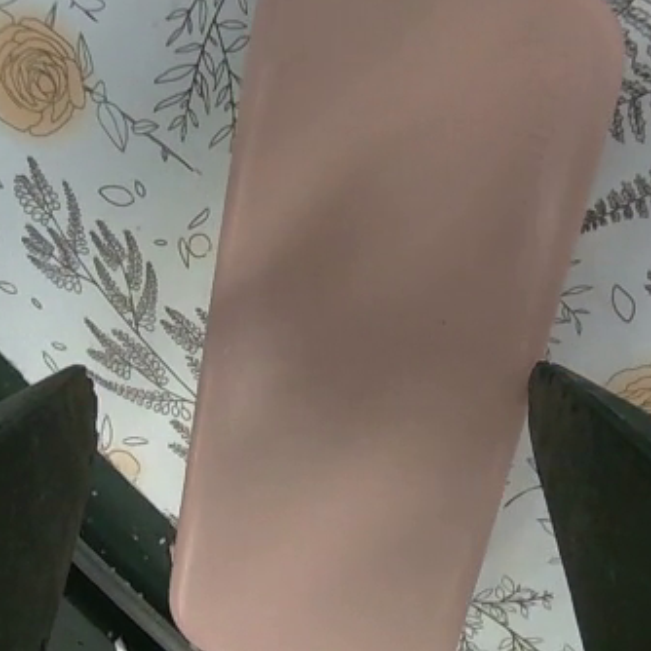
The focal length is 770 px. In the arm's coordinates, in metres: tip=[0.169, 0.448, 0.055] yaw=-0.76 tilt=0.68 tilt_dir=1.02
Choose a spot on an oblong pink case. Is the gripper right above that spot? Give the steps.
Oblong pink case: at (429, 96)
Going straight down, the gripper lands at: (316, 373)
Error right in the picture ≈ 0.022 m
Error up in the picture ≈ 0.055 m
Picture right, in the arm's axes = (cos(yaw), sin(yaw)) = (cos(-0.76), sin(-0.76)) = (0.725, -0.689)
Picture up, in the arm's axes = (-sin(yaw), cos(yaw)) = (0.689, 0.725)
Move = error right × picture right + error up × picture up = 0.022 × (0.725, -0.689) + 0.055 × (0.689, 0.725) = (0.054, 0.025) m
Goal = tip + move = (0.169, 0.448) + (0.054, 0.025) = (0.223, 0.473) m
Distance to move = √(0.054² + 0.025²) = 0.060 m
Lined up (within 0.02 m)? 0.060 ≥ 0.02, so no
